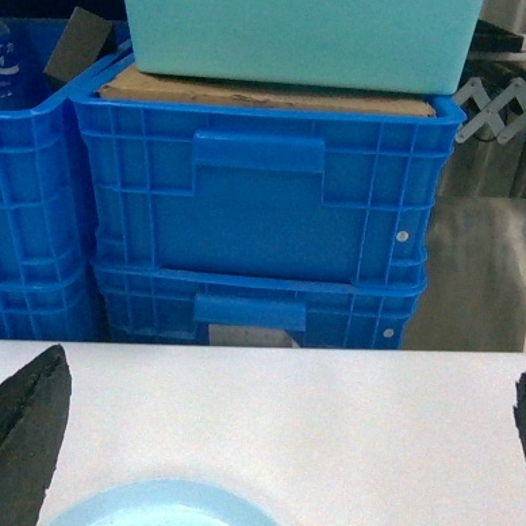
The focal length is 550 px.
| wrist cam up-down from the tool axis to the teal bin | Up: 0.8 cm |
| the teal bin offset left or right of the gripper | Right: 3.4 cm |
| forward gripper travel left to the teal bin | 41.9 cm |
